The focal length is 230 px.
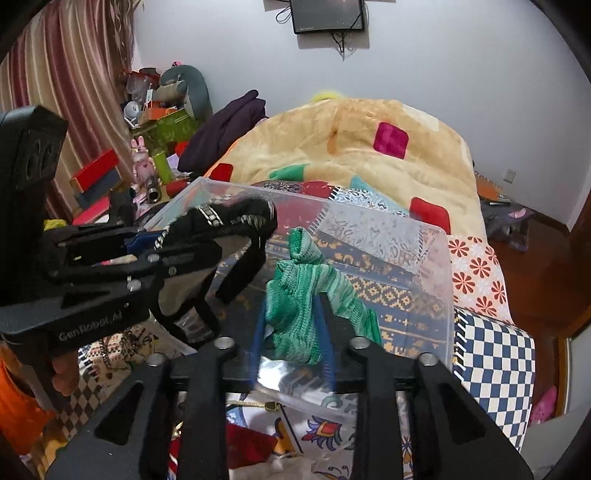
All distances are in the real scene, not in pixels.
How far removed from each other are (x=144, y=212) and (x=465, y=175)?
1056 millimetres

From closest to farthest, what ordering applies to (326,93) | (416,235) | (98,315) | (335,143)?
(98,315) → (416,235) → (335,143) → (326,93)

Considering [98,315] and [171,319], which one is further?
[171,319]

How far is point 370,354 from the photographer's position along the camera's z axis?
0.07 metres

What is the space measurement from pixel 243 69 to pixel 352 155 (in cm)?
128.1

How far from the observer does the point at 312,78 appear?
110.8 centimetres

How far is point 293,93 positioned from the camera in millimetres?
1226

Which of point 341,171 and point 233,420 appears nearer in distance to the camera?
point 233,420

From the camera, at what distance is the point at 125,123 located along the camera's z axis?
4.149ft

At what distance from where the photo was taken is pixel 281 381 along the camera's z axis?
158 millimetres

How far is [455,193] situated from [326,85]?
3.618 feet

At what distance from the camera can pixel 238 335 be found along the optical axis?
82mm

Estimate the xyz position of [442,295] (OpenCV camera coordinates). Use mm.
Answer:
(105, 34, 128)

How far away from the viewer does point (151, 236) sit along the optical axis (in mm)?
136

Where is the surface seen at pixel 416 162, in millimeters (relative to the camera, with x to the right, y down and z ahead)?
(310, -202, 469)

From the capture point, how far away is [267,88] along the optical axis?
1.25 metres

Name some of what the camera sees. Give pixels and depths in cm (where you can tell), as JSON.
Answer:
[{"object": "green knitted cloth", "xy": [303, 280], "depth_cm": 12.6}, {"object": "clear plastic bin", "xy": [448, 295]}, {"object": "patchwork quilt", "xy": [495, 354]}]

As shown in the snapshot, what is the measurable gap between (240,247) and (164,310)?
0.220 feet
